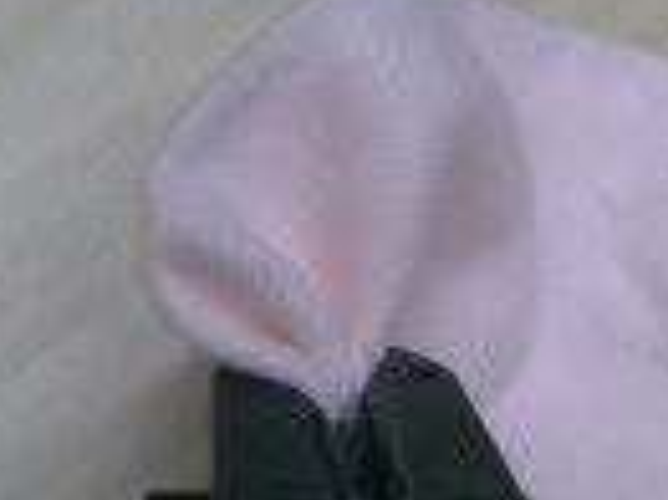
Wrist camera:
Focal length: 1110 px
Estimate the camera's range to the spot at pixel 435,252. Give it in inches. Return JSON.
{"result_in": 4.2}
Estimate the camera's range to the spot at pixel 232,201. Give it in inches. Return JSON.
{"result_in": 4.0}
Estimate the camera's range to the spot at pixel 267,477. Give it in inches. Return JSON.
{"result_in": 3.2}
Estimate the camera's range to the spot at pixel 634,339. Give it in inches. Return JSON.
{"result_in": 4.4}
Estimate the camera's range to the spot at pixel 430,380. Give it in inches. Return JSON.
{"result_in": 3.8}
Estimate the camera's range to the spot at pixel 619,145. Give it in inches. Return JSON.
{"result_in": 4.7}
